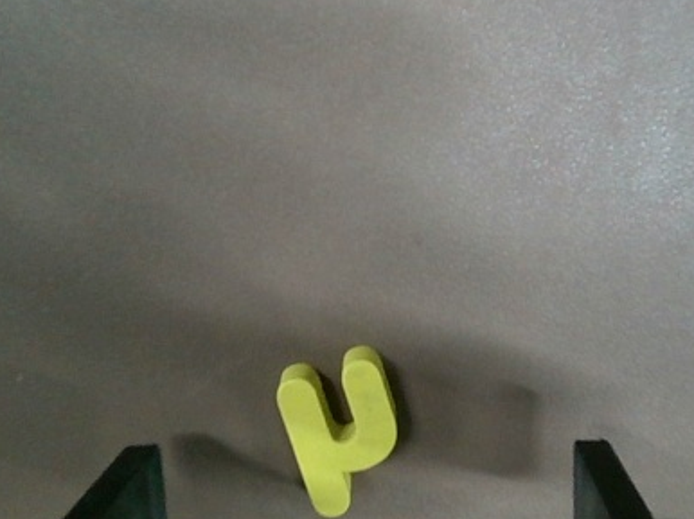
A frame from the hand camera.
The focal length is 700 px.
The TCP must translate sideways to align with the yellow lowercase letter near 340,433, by 6mm to the left.
